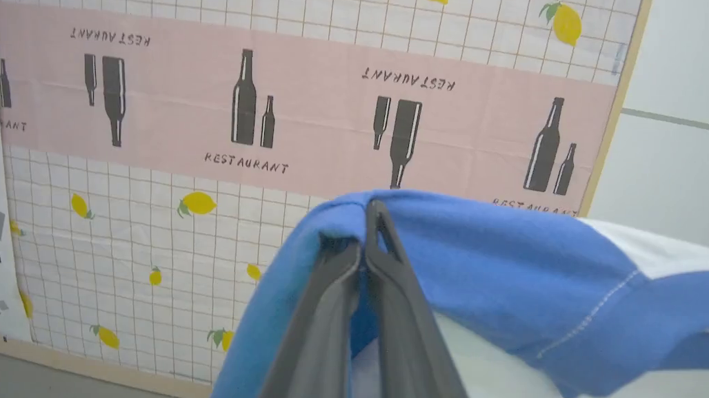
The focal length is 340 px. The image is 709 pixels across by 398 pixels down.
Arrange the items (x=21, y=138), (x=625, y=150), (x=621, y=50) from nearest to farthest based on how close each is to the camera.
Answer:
(x=621, y=50)
(x=21, y=138)
(x=625, y=150)

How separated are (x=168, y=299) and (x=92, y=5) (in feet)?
2.113

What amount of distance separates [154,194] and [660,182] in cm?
120.5

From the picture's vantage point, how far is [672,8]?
708 millimetres

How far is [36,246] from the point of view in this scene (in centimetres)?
77.6

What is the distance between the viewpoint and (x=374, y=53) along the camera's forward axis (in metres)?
0.616

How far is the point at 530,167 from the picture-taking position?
2.178 ft

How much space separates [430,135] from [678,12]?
2.126 ft

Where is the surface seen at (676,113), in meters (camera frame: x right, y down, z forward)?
(0.766, -0.204, 0.778)

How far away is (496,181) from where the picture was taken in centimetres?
67.4

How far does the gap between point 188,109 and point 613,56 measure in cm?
81.1

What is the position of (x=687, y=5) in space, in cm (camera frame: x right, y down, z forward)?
(74.2, -43.1, 70.4)

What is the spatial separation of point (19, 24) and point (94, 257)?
0.516 meters

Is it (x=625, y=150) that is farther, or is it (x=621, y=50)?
(x=625, y=150)

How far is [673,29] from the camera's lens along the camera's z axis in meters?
0.723

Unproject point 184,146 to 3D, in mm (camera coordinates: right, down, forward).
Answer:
(-350, -109, 684)

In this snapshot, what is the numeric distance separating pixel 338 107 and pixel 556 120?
1.366ft

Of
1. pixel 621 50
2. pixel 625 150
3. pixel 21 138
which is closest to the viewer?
pixel 621 50

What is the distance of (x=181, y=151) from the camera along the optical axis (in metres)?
0.687

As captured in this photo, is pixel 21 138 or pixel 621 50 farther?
pixel 21 138

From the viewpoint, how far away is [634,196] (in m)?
0.844

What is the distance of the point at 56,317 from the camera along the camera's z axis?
0.835m

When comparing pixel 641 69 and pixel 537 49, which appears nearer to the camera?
pixel 537 49
